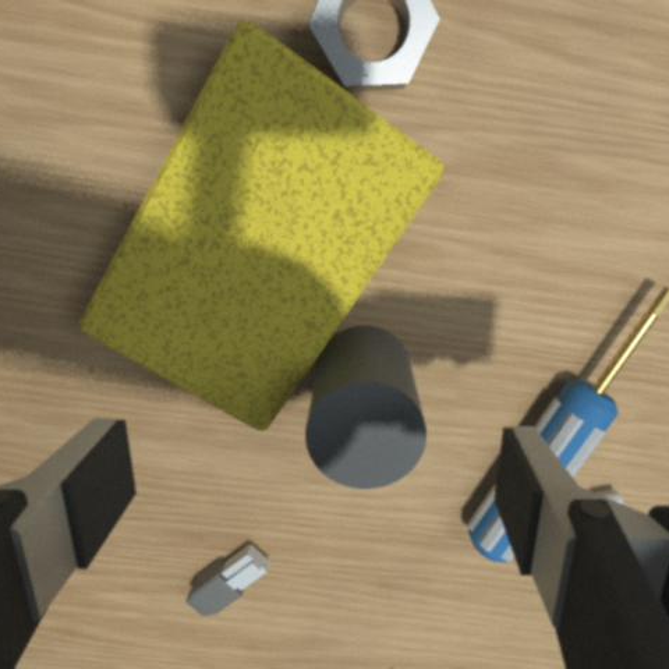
Input: What's the distance from the claw tips to the screwdriver?
Output: Approximately 0.107 m.
Input: move needed by the fingertips to reach the plug at pixel column 226, row 581, gripper frame
Output: 0.047 m left, 0.102 m down, 0.067 m forward.
Input: What's the distance from the claw tips to the nut?
Output: Approximately 0.110 m.
Input: How far above or below the gripper's pointing line does the sponge at pixel column 258, row 230 sit in the in-hand camera?
Output: 0.044 m up.
Input: How far ahead along the tool axis is the sponge at pixel column 258, row 230 from the TCP?
Output: Approximately 0.055 m.
Input: How far do I need to slide sideways to line up with the cylinder?
Output: 0.011 m right.
Input: Can you see if the sponge at pixel column 258, row 230 is left of the fingertips?
Output: Yes.
